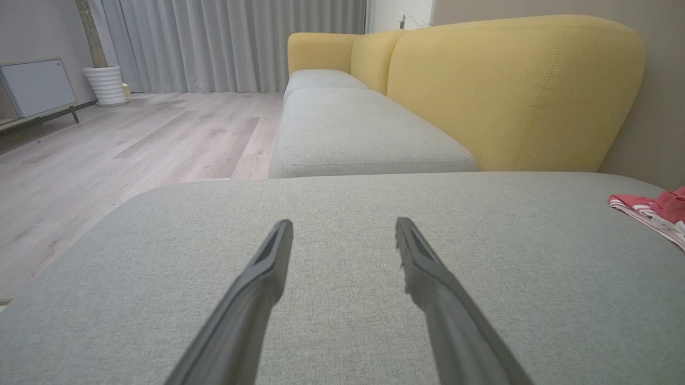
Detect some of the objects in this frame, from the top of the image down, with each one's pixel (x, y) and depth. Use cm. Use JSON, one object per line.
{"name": "gray curtain", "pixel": [160, 46], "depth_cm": 306.6}
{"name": "white plant pot", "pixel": [106, 83], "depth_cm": 251.8}
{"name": "yellow gray sofa", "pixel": [554, 92], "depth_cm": 56.3}

